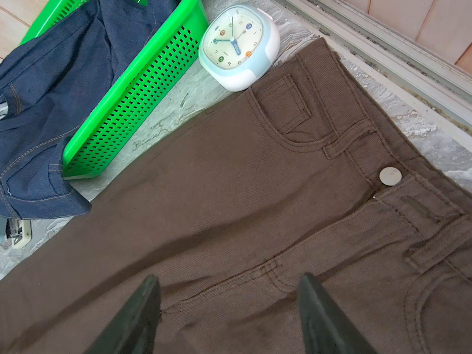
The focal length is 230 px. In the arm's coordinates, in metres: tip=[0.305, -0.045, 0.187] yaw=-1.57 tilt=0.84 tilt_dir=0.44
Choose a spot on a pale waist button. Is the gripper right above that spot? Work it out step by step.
Pale waist button: pixel (391, 176)
Where the gripper would land: (294, 248)
Gap right in the picture ≈ 0.092 m
Gap up in the picture ≈ 0.061 m
Picture right, in the arm's axes = (cos(yaw), sin(yaw)) = (cos(-1.57), sin(-1.57)) = (0.001, -1.000)
Picture up, in the arm's axes = (-sin(yaw), cos(yaw)) = (1.000, 0.001)
Move = gap right × picture right + gap up × picture up = 0.092 × (0.001, -1.000) + 0.061 × (1.000, 0.001) = (0.061, -0.092) m
New position = tip + move = (0.305, -0.045) + (0.061, -0.092) = (0.366, -0.137) m
Length of the move = √(0.061² + (-0.092)²) = 0.110 m
Lined up (within 0.02 m)? 0.110 ≥ 0.02, so no
